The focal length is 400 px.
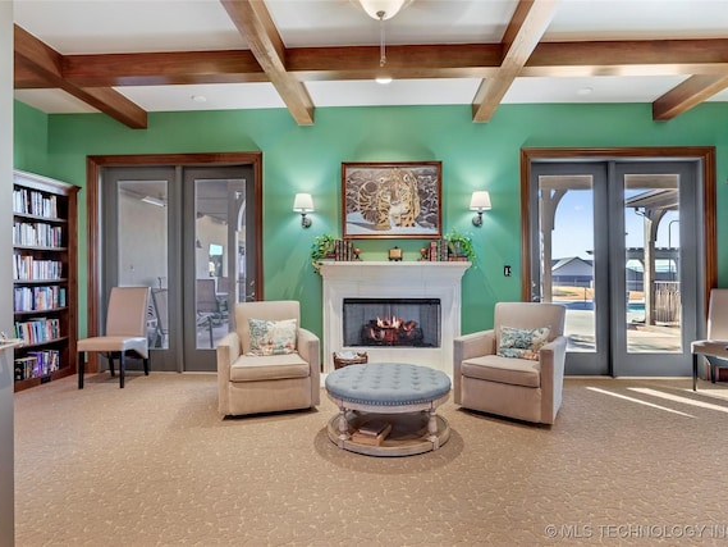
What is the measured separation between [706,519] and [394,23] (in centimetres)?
356

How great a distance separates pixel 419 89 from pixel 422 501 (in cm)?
365

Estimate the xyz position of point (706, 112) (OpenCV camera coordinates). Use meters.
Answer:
(3.73, -1.75, 4.33)

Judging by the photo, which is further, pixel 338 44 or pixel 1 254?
pixel 338 44

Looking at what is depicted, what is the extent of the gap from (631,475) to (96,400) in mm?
4274

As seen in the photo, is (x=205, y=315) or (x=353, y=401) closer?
(x=353, y=401)

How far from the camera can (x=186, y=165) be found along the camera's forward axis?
4797 mm

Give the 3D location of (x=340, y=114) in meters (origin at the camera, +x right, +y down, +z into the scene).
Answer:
(-0.26, -1.79, 4.56)

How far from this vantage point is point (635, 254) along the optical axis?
14.7 feet

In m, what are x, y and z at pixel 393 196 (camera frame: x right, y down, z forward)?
(0.33, -0.86, 4.52)

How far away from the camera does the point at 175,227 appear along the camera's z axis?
4803 mm

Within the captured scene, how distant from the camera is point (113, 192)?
487cm

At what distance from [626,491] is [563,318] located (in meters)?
1.52

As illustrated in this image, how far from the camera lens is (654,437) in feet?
9.35

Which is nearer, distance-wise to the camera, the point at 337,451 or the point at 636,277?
the point at 337,451

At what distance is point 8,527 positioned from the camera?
1180 millimetres

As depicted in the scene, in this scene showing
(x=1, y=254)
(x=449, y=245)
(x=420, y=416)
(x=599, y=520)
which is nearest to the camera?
(x=1, y=254)

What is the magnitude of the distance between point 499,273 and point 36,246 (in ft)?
16.1

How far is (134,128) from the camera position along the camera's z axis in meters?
4.72

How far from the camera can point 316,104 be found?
4450 mm

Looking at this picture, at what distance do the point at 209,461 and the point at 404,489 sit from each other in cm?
125

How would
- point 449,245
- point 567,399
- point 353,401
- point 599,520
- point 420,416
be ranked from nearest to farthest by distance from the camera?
point 599,520, point 353,401, point 420,416, point 567,399, point 449,245

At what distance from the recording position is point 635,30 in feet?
10.1
